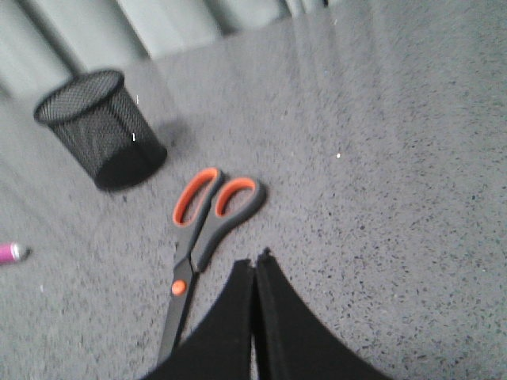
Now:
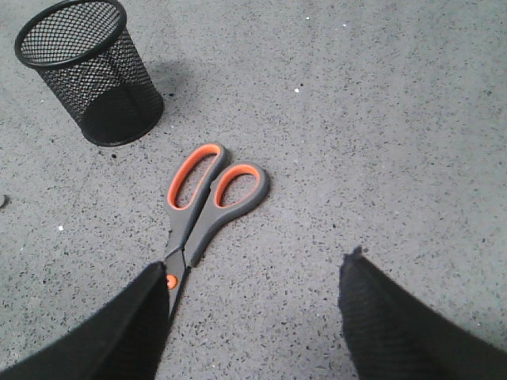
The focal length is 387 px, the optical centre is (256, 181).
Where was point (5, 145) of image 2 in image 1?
[27, 207]
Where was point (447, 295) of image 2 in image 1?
[447, 250]
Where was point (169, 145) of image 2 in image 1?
[172, 180]
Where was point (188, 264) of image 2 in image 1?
[195, 270]
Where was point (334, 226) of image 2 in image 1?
[330, 213]
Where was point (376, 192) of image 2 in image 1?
[365, 179]
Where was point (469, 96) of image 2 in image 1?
[436, 90]
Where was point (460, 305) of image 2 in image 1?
[462, 256]
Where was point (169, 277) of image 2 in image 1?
[177, 283]
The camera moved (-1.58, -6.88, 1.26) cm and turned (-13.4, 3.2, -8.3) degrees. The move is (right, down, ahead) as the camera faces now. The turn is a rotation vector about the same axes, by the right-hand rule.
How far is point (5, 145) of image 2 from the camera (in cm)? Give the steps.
Match in image 1: (27, 207)
Lens distortion: small
Corrected for the turn = (27, 207) rotated by (13.4, -3.2, 8.3) degrees = (-4, 78)
Parallax in y = 78 - 145 = -67 px
Pixels from centre = 78 - 181 = -103 px
Depth = (focal length · move down - pixels from centre · move ahead) / parallax = (387 · (-6.88) - (-103) · 1.26) / (-67) = (-2662.56 - (-129.78)) / (-67) = -2532.78 / (-67) = 37.8 cm
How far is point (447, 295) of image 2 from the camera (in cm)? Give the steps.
Match in image 1: (447, 250)
Lens distortion: small
Corrected for the turn = (447, 250) rotated by (13.4, -3.2, 8.3) degrees = (412, 183)
Parallax in y = 183 - 295 = -112 px
Pixels from centre = 183 - 181 = 2 px
Depth = (focal length · move down - pixels from centre · move ahead) / parallax = (387 · (-6.88) - 2 · 1.26) / (-112) = (-2662.56 - 2.52) / (-112) = -2665.08 / (-112) = 23.8 cm
